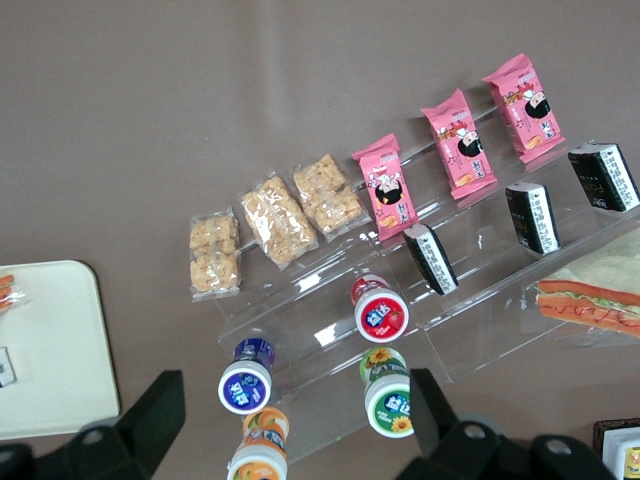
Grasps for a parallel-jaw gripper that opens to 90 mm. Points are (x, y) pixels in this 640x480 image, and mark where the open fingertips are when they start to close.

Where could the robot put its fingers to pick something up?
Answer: [[424, 162], [485, 144]]

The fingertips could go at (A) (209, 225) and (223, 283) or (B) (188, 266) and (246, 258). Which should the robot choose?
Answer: B

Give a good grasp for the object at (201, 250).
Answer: [[186, 258], [246, 251]]

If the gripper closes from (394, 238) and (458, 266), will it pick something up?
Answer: Yes

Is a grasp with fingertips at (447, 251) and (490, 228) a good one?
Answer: No

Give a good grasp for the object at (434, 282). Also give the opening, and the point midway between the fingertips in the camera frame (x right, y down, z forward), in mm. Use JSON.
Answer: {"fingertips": [[407, 267], [447, 247]], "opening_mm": 51, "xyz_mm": [118, 19, 443]}

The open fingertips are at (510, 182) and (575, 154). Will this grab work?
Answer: No

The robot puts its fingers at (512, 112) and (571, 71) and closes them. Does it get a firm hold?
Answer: No

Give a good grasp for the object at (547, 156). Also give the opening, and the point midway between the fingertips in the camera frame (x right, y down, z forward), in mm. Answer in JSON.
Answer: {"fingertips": [[486, 129], [550, 102]], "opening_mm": 89, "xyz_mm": [250, -161, 494]}

